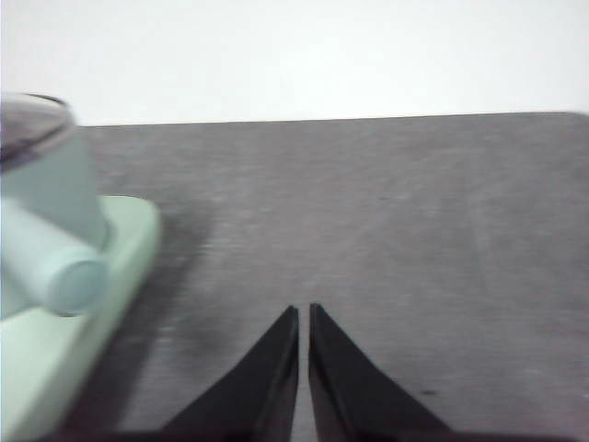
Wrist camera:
### What is the two-direction offset between the gripper axis and the steamer at column 41, row 175?
left: 14 cm, up: 1 cm

### Determine the axial distance between the fingertips and the steamer at column 41, row 175.
12 cm

